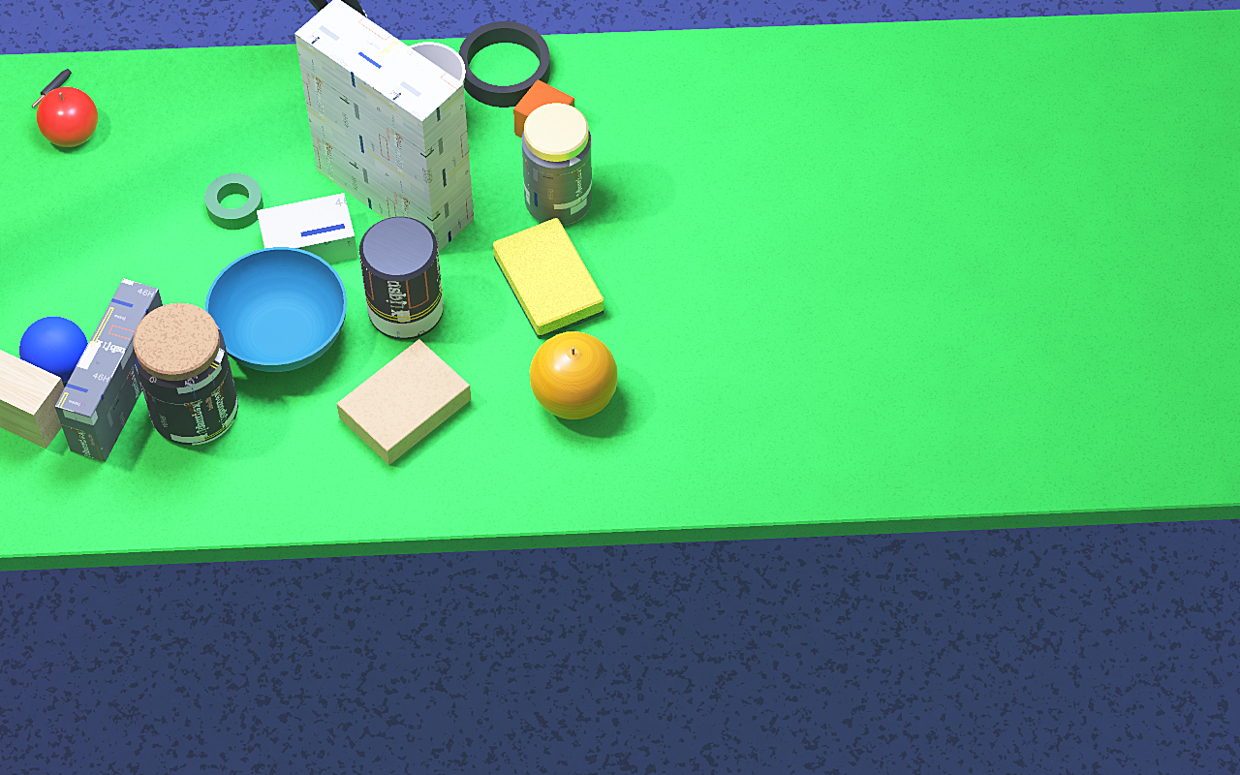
So how far away from us is the bowl @ (277, 308) in this picture (feet)? Just the number.
Answer:
8.3
What's the z-distance of the box @ (311, 228) from the camera (feet)? Just the number.
Answer:
8.4
From where this photo was taken, how far away is the jar @ (185, 374) (feet)? Just the number.
Answer:
7.7
Estimate depth: the spot at (222, 316). [feet] Just the number.
Answer:
8.2
Give the 3D distance separating the jar @ (185, 374) and the box @ (311, 228). [feet] Just the number.
Answer:
0.8
